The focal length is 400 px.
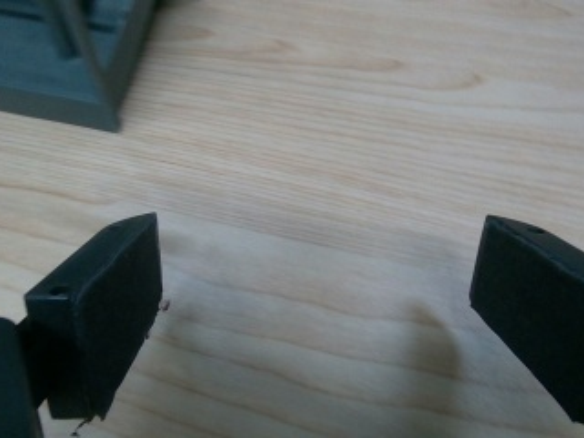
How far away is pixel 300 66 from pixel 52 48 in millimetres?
93

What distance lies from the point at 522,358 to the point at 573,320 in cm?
1.6

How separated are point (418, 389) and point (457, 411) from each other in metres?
0.010

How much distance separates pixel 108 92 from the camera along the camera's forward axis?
5.23 inches

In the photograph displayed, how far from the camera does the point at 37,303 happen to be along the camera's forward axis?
0.059 m

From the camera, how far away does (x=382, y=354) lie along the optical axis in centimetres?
10.5

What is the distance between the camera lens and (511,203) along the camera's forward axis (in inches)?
5.27

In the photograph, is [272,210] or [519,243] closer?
[519,243]

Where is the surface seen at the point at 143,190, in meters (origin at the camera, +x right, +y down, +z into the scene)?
(-0.048, -0.009, 0.127)

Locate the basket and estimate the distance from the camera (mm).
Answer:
(28, 62), 134 mm

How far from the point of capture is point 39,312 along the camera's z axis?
2.35 inches

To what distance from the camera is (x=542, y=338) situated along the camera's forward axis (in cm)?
7.5

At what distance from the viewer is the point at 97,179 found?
0.128 m

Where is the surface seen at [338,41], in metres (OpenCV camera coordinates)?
(0.020, -0.079, 0.176)

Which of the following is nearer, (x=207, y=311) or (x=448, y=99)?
(x=207, y=311)

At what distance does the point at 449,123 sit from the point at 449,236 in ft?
0.165

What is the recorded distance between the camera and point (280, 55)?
16.8 cm

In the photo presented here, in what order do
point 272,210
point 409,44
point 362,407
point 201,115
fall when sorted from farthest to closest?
point 409,44 > point 201,115 > point 272,210 > point 362,407
